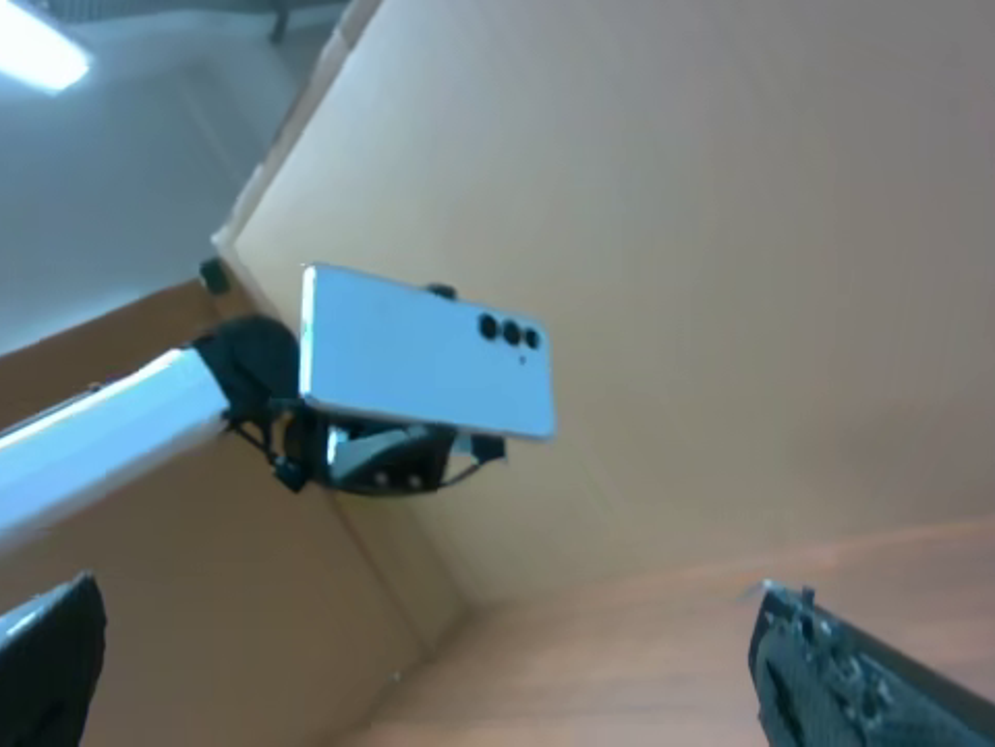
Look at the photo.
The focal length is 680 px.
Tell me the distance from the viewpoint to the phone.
0.328 m.
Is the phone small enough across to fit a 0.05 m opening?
No.
